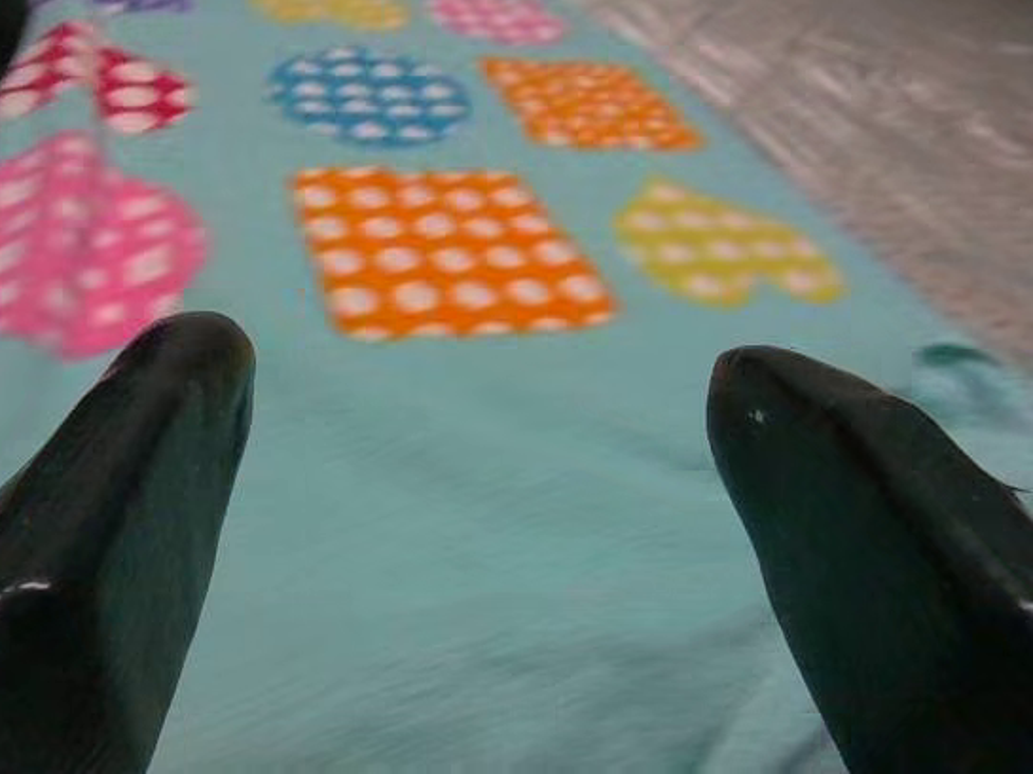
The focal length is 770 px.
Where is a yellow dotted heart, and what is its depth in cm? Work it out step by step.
Position in the image: (702, 247)
Edges: (619, 217), (836, 297)
Apparent size = √((836 − 619)² + (297 − 217)²) = 231 px
True size ≈ 12.4 cm
Depth = focal length × true size / apparent size = 770 × 12.4 / 231 = 41.3 cm
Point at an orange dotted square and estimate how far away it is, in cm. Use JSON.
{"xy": [419, 253], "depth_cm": 37.7}
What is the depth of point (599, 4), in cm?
80.3
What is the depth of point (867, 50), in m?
0.847
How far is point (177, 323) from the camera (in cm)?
9.4
